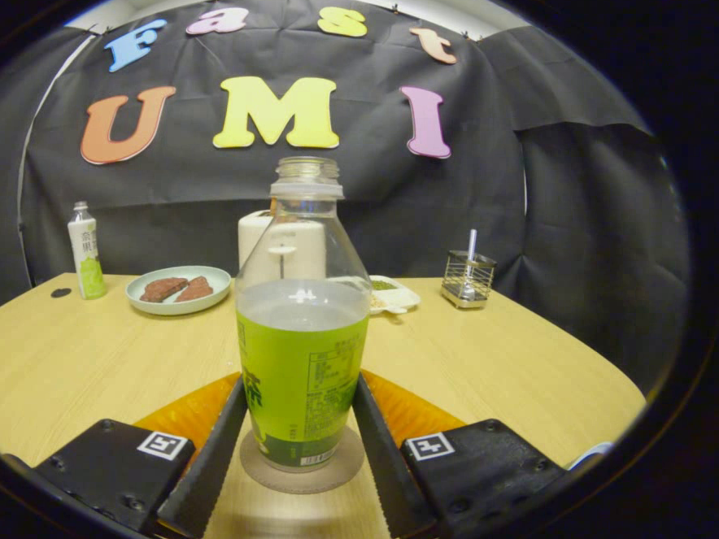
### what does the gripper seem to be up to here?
it seems to be picking up or placing an open plastic bottle on a round coaster.

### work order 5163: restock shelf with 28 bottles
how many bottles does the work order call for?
28 bottles

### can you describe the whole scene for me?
a gripper with two black jaw mounts and orange fingers is around an open bottle with a green label on a light wood table. behind it are a plate with two brown pieces of food, a white appliance, a dish with some food, a wire holder and another bottle. colorful letters spelling "fast umi" hang on a black backdrop.

### How far into the scene is the white toaster seen at [281, 248], counting from the camera? I need it in cm.
It's roughly 9.9 cm from the lens.

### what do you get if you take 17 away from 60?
taking 17 away from 60 leaves 43.

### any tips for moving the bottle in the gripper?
keep it upright and grip gently, since it's uncapped

